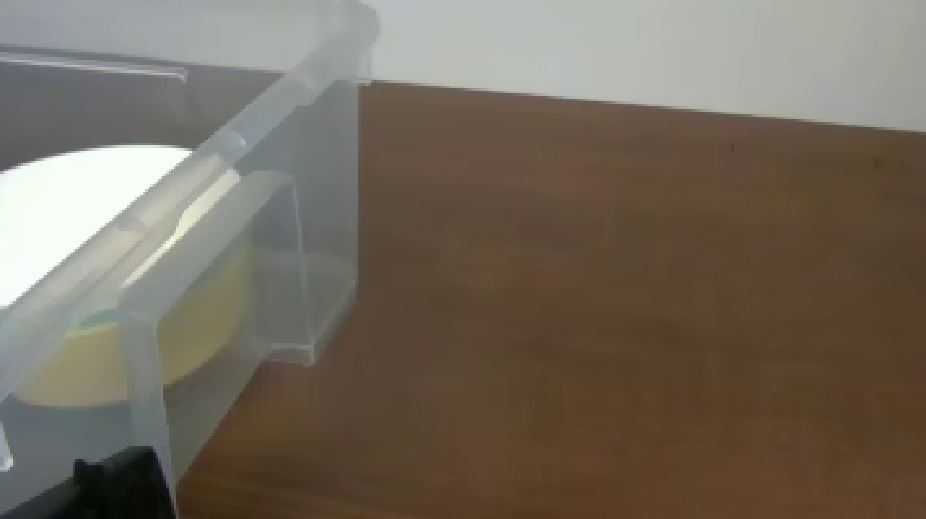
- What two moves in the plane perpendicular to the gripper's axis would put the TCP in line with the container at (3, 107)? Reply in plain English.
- Move the gripper 11.2 inches left and 2.6 inches down.
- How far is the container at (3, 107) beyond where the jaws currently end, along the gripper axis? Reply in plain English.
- Estimated 12.4 inches.
